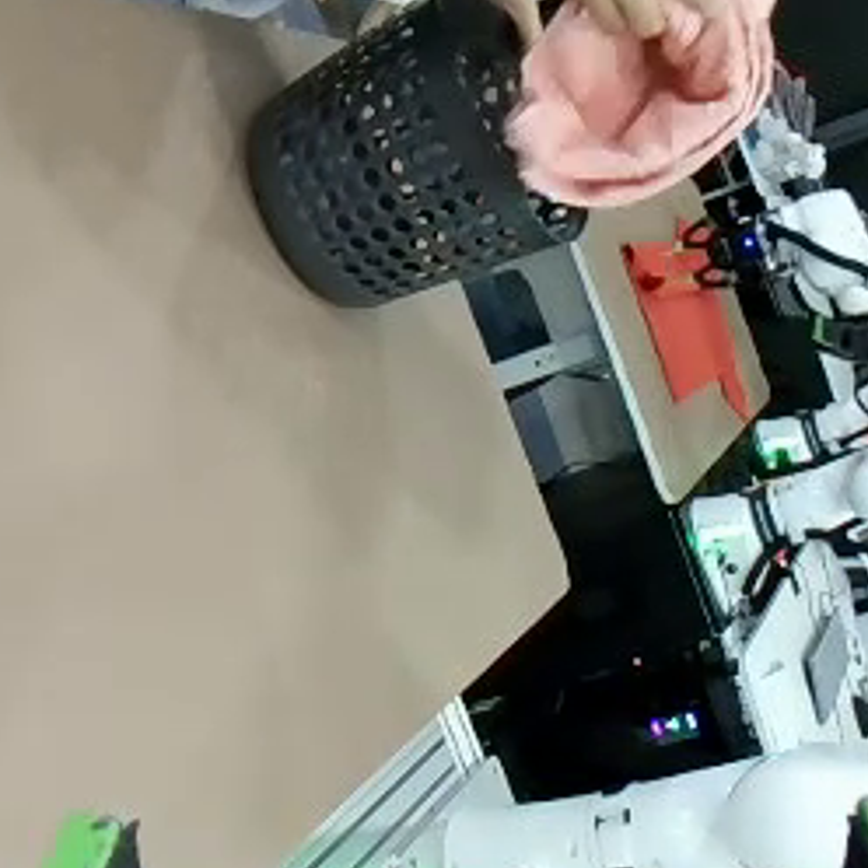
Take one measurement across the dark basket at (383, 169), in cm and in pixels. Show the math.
Physical span ~ 19.5 cm
Edges: (356, 43), (448, 281)
Span in pixels = sqrt((448 - 356)**2 + (281 - 43)**2) = 255 px
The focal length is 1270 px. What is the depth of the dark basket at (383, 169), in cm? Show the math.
Depth = focal length * physical span / span in pixels = 1270 * 19.5 / 255 = 97.1 cm
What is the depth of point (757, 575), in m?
2.236
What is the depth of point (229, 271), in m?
0.884
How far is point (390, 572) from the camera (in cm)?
96.8
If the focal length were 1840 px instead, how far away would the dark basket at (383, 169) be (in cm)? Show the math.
Depth = focal length * physical span / span in pixels = 1840 * 19.5 / 255 = 140.7 cm
